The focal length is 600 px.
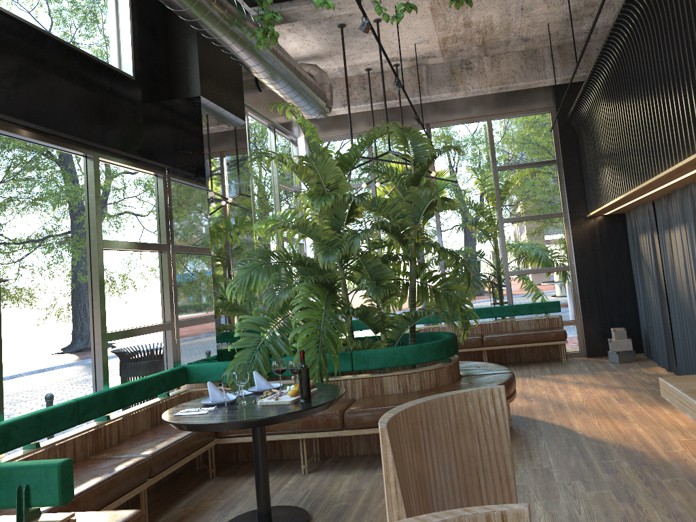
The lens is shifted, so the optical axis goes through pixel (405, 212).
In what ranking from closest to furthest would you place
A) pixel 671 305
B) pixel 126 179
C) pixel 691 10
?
pixel 691 10, pixel 126 179, pixel 671 305

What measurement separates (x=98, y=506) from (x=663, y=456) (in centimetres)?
360

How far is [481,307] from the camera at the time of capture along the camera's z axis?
9.24m

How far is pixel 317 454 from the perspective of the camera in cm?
494

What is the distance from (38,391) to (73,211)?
126 cm

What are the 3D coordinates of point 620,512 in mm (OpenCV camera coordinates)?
(1204, 1676, 3378)

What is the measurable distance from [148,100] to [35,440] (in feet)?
9.45

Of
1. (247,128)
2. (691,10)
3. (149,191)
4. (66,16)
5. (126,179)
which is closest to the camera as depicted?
(691,10)

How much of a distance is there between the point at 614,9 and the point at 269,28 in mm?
4720

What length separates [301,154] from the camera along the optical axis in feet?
31.5

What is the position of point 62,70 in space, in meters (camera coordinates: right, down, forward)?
(-2.39, -0.99, 4.20)

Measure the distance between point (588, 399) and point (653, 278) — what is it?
2.02 m

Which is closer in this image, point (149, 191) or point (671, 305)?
point (149, 191)

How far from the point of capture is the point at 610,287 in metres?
8.76

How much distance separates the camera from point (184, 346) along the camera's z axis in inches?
213

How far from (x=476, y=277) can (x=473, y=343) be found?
44.8 inches

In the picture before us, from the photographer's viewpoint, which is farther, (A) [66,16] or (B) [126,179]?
(B) [126,179]

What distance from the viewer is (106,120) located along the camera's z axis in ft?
15.2

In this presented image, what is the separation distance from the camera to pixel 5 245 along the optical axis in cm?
372

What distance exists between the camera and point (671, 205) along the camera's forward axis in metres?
6.41

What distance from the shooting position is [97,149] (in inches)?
182

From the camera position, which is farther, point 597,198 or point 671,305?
point 597,198

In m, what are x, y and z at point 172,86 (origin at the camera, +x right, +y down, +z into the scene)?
(-2.19, -1.18, 5.66)
